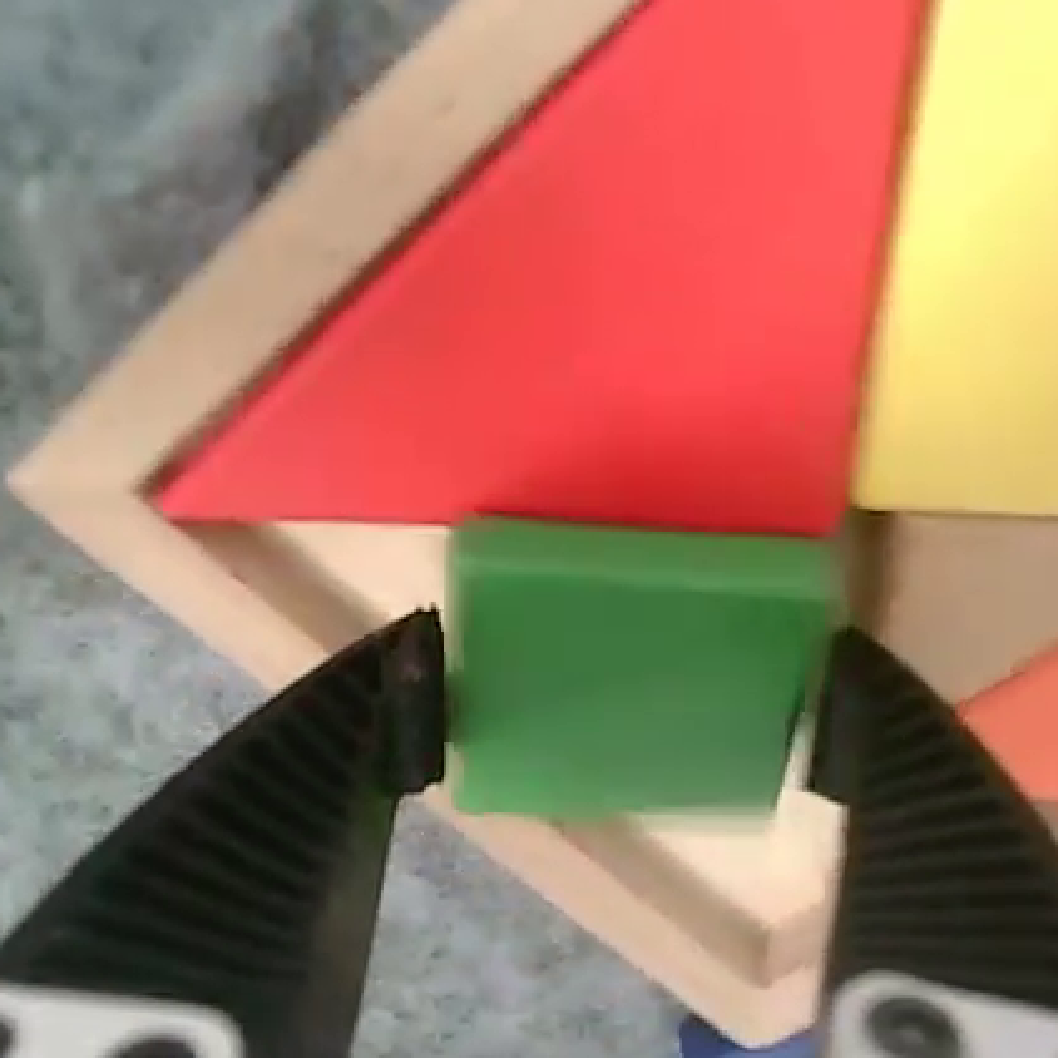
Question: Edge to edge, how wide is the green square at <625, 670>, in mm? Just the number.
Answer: 39

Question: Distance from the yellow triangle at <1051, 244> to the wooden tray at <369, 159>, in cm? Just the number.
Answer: 6.2

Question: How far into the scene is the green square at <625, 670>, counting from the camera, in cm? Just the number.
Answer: 11.8

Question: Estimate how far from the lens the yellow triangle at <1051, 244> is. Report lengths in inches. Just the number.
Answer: 4.1

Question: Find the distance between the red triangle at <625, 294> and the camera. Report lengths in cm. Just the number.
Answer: 10.7

